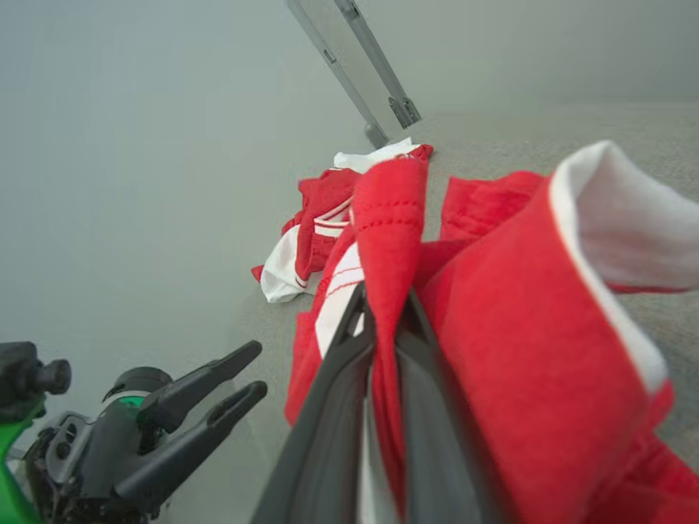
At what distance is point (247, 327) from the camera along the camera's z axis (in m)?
0.412

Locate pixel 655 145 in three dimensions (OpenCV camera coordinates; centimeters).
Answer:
(21.0, -8.0, 22.8)

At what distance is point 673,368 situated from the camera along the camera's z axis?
140 mm

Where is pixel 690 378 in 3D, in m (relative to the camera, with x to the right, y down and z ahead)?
(0.138, 0.048, 0.134)

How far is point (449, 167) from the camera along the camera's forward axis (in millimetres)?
345

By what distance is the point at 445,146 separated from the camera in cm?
37.2

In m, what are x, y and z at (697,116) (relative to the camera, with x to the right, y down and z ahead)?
(0.236, -0.099, 0.221)

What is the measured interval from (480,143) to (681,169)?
0.167 m

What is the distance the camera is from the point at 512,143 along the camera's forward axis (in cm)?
31.0

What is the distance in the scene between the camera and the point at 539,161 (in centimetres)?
28.1

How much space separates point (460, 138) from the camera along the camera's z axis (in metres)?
0.363

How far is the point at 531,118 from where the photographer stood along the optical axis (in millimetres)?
316

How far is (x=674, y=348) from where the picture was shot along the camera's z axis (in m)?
0.145
